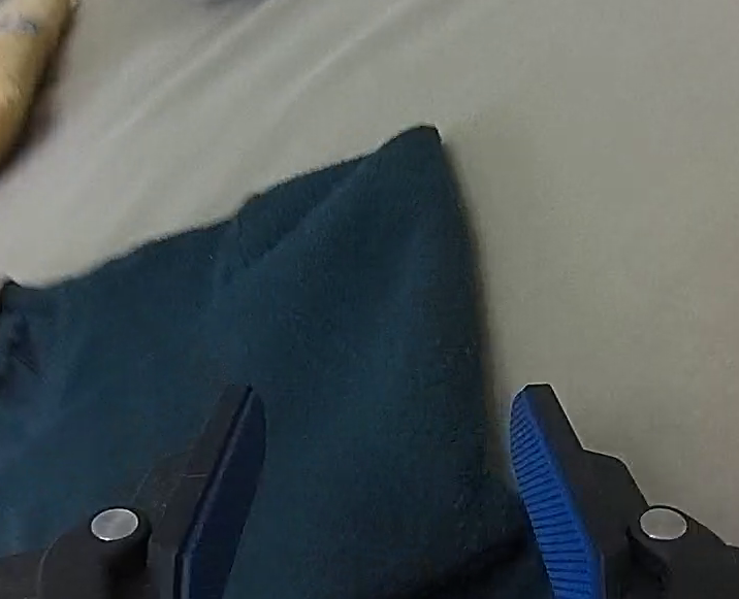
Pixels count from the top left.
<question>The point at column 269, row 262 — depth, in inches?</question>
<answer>8.2 inches, roughly.</answer>
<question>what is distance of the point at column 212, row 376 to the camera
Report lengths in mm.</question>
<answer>About 202 millimetres.</answer>
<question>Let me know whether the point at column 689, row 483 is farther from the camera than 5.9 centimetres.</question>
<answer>Yes</answer>
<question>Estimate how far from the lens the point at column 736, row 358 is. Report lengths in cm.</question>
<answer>Roughly 11.6 centimetres from the viewpoint.</answer>
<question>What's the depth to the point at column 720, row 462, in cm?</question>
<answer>Close to 10.9 centimetres.</answer>
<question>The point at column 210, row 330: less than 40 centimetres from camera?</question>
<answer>Yes</answer>
